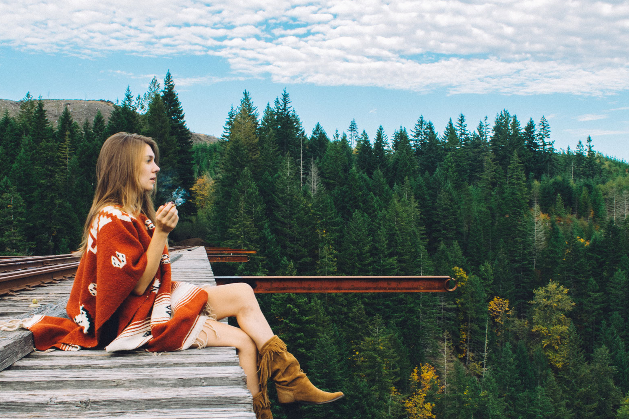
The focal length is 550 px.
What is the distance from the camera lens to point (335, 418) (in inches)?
1283

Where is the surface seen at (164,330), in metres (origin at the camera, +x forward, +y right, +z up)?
(3.11, -0.85, -0.69)

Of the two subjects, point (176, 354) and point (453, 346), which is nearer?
point (176, 354)

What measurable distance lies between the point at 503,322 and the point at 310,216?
82.7 ft

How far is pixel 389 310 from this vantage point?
159 ft

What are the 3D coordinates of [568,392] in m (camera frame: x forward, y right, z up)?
(47.09, 22.26, -16.04)

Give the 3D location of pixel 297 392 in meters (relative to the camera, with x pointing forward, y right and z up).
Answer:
(3.38, -0.10, -1.15)

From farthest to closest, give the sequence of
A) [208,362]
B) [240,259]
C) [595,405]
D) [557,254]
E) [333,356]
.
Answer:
[557,254], [595,405], [333,356], [240,259], [208,362]

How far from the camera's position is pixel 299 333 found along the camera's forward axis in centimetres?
3591

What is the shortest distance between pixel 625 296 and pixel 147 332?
70.2 meters

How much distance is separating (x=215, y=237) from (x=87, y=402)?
49.5m

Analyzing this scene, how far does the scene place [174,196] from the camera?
1016cm

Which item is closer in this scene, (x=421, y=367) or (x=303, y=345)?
(x=303, y=345)

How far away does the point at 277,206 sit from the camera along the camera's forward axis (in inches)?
2168

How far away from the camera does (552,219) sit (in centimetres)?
7895

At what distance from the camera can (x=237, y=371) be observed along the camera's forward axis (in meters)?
2.59

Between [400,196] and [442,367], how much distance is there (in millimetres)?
26502

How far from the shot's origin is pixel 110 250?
10.2 feet

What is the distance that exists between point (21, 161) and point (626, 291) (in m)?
64.6

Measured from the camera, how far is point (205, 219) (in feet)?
202

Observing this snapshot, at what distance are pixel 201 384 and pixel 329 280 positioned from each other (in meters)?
4.35

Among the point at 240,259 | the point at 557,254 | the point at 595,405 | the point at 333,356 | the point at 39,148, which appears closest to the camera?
the point at 240,259
